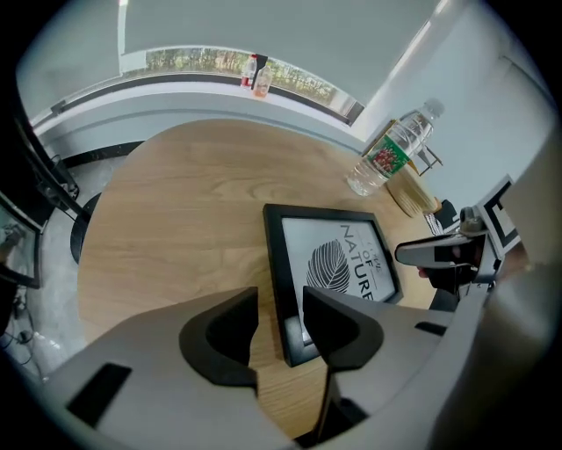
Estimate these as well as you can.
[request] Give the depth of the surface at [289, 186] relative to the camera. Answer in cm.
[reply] Maybe 19.3cm.
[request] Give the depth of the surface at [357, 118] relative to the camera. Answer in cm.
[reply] Maybe 108.5cm.
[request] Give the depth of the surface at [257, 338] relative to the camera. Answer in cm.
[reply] Maybe 9.1cm.
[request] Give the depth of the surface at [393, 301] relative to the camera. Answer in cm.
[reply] Maybe 14.8cm.
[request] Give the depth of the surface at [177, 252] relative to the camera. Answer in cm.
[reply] Maybe 10.4cm.
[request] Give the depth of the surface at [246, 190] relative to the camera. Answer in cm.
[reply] Maybe 16.4cm.
